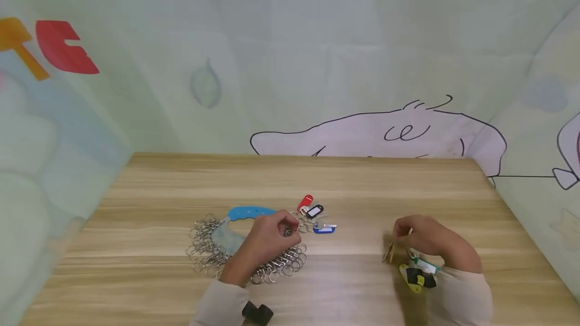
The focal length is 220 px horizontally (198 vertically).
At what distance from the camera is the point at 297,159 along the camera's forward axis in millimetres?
633

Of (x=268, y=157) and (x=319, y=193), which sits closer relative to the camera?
(x=319, y=193)

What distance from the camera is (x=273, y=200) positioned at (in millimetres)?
543

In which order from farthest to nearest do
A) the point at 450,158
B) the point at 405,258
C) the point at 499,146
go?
the point at 450,158
the point at 499,146
the point at 405,258

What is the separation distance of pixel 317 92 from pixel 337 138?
17.5cm

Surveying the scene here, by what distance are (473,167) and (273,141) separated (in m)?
0.584

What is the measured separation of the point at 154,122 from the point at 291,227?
41.5 centimetres

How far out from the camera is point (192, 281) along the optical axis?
42.6 centimetres

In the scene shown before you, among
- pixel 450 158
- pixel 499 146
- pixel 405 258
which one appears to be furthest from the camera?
pixel 450 158

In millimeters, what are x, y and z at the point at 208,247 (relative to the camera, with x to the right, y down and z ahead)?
(-166, 191, 466)

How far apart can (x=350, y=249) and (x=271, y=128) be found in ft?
1.179

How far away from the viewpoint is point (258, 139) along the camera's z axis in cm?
60.1

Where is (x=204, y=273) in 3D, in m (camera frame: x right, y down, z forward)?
(-0.164, 0.234, 0.437)

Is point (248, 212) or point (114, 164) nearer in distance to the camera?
point (248, 212)

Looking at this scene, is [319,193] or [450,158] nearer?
[319,193]

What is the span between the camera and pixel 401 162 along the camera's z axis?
2.113ft

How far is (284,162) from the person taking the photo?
24.61 inches

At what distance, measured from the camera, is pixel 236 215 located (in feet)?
1.677

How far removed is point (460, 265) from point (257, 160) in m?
0.487

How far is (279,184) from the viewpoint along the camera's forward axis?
0.580 m

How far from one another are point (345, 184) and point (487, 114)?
39.9 centimetres

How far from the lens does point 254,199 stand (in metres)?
0.541

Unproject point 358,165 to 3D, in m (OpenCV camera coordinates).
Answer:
(0.196, 0.006, 0.629)
